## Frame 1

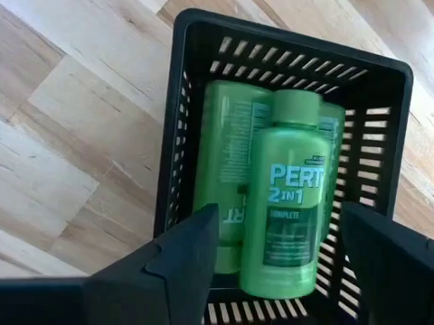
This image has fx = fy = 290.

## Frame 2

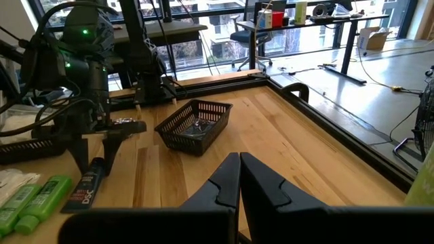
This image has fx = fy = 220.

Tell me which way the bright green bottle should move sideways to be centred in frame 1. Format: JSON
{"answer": "left"}
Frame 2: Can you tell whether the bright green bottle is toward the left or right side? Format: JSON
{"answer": "left"}
